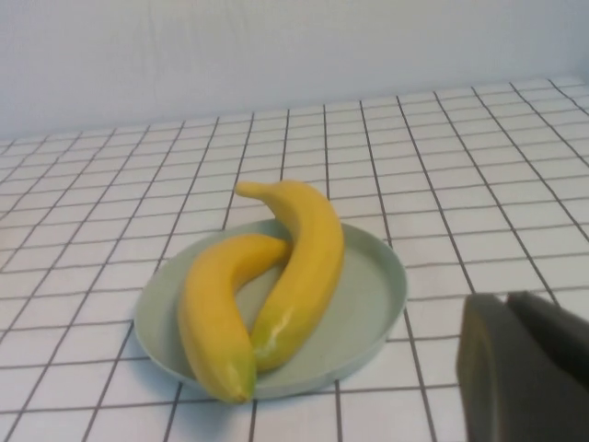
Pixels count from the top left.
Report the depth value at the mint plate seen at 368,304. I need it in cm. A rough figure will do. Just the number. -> 39
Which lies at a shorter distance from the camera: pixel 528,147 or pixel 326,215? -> pixel 326,215
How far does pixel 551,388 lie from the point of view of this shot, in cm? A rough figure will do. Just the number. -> 8
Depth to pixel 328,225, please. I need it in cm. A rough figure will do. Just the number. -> 41
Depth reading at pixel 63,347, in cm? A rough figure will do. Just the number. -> 39
